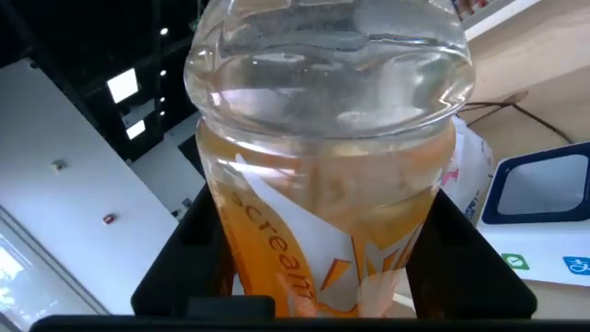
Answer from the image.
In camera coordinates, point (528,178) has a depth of 0.27m.
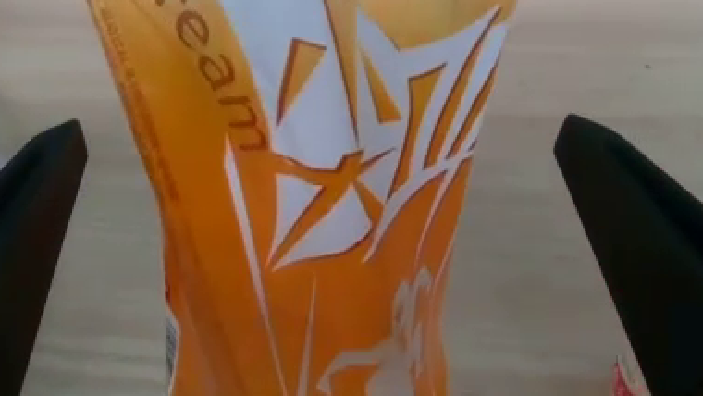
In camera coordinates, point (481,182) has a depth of 0.24m.
